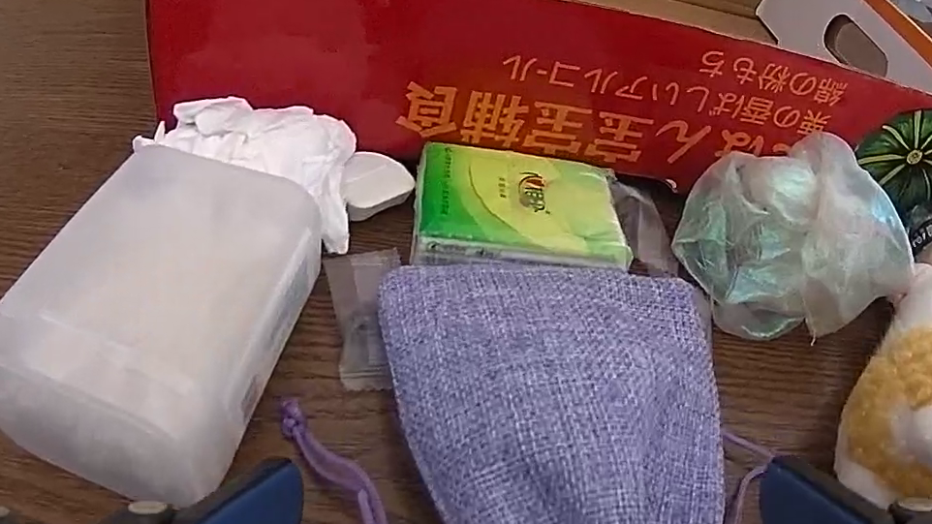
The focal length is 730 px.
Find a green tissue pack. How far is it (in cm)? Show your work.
Pixel: (518, 208)
Opposite edges: (416, 202), (615, 209)
Apparent size = sqrt((615 - 416)^2 + (209 - 202)^2) = 199 px
Actual size ≈ 6.5 cm
Depth = focal length * actual size / apparent size = 730 * 6.5 / 199 = 23.8 cm
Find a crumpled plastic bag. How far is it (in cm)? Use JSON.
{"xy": [790, 237], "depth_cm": 21.7}
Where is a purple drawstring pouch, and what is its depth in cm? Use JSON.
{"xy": [557, 412], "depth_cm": 16.0}
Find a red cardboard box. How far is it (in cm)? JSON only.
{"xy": [441, 73], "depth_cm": 22.5}
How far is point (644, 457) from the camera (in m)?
0.156
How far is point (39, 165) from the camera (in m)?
0.220
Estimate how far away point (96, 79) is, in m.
0.261
